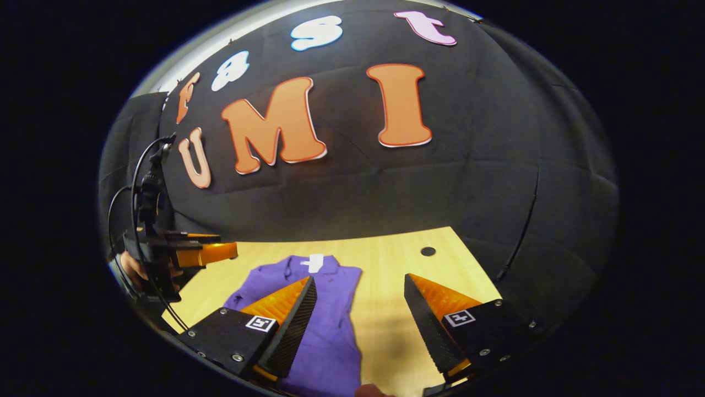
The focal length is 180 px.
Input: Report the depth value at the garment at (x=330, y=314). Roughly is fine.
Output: About 35cm.
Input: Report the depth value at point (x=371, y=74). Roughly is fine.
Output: About 35cm.
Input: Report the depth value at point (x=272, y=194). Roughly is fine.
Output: About 60cm.
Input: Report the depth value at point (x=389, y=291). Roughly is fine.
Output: About 41cm.
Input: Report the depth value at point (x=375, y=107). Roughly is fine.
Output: About 41cm.
